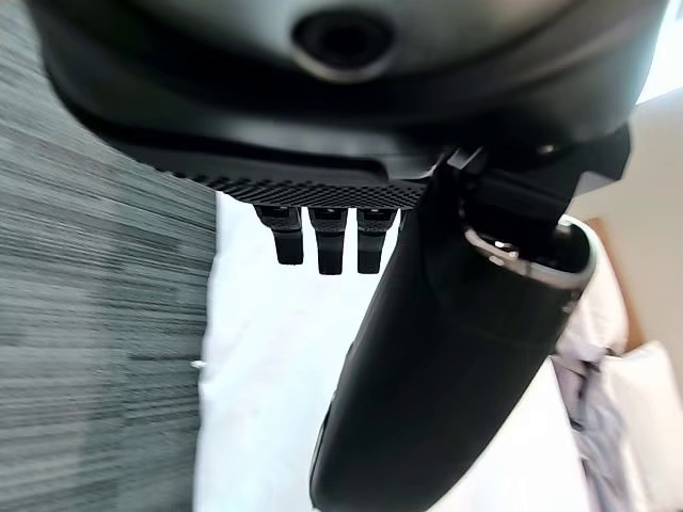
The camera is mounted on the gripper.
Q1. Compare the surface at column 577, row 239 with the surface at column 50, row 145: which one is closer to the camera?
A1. surface at column 577, row 239

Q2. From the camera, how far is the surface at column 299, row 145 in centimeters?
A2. 5.6

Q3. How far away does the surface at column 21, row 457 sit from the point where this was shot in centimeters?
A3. 44.4

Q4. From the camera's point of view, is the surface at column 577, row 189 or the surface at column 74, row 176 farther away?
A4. surface at column 74, row 176

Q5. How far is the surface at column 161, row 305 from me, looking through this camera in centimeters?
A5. 64.6

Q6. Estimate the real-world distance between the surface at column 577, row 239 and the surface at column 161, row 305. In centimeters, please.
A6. 73.0

